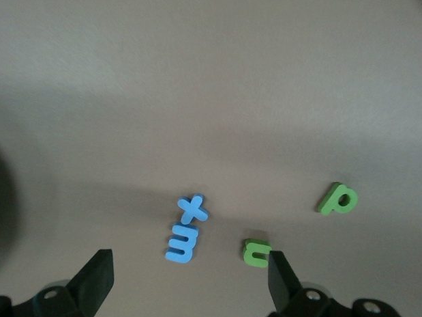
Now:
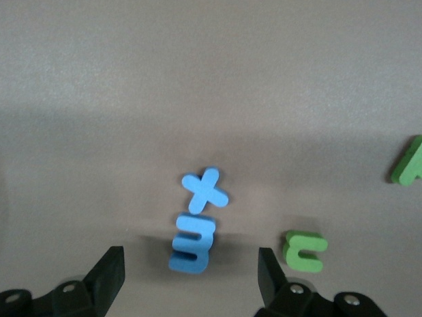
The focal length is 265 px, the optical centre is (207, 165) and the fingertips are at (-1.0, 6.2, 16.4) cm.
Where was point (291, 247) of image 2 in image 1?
[247, 250]
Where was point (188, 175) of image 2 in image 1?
[182, 199]
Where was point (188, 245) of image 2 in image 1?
[179, 244]
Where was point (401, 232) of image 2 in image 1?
[322, 245]
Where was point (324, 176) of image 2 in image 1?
[274, 205]
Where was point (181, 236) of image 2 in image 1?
[175, 238]
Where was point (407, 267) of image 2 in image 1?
[325, 267]
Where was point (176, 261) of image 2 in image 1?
[171, 254]
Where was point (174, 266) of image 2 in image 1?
[169, 257]
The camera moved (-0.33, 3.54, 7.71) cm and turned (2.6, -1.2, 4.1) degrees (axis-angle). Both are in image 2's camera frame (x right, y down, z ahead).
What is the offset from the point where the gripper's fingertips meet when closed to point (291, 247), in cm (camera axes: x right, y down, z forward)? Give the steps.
Match in image 1: (247, 250)
Lens distortion: small
With the camera's turn undone = (247, 250) rotated by (-2.6, 1.2, -4.1) degrees = (260, 260)
Parallax in x = 260 - 291 = -31 px
Pixels from centre = 260 - 207 = 53 px
Depth = (focal length · move right - pixels from centre · move ahead) / parallax = (265 · (-0.33) - 53 · 7.71) / (-31) = (-87.45 - 408.63) / (-31) = -496.08 / (-31) = 16.0 cm
Right of the camera = (x - centre x) · depth / focal length = (291 - 207) · 16.0 / 265 = 5.1 cm
Down from the camera = (y - centre y) · depth / focal length = (247 - 165) · 16.0 / 265 = 5.0 cm
From the fingertips = (right, down, depth) - fingertips = (5.1, 5.0, 16.0) - (-1.0, 6.2, 16.4) = (6.1, -1.2, -0.4) cm
Would the fingertips close on that exact spot? no
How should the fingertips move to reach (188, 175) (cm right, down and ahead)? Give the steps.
Match in image 1: (182, 199)
Lens distortion: small
With the camera's turn undone = (182, 199) rotated by (-2.6, 1.2, -4.1) degrees = (190, 213)
Parallax in y = 213 - 175 = 38 px
Pixels from centre = 213 - 165 = 48 px
Depth = (focal length · move down - pixels from centre · move ahead) / parallax = (265 · 3.54 - 48 · 7.71) / 38 = (938.1 - 370.08) / 38 = 568.02 / 38 = 14.9 cm
Right of the camera = (x - centre x) · depth / focal length = (188 - 207) · 14.9 / 265 = -1.1 cm
Down from the camera = (y - centre y) · depth / focal length = (175 - 165) · 14.9 / 265 = 0.6 cm
From the fingertips = (right, down, depth) - fingertips = (-1.1, 0.6, 14.9) - (-1.0, 6.2, 16.4) = (-0.1, -5.6, -1.5) cm
Would the fingertips close on that exact spot? no
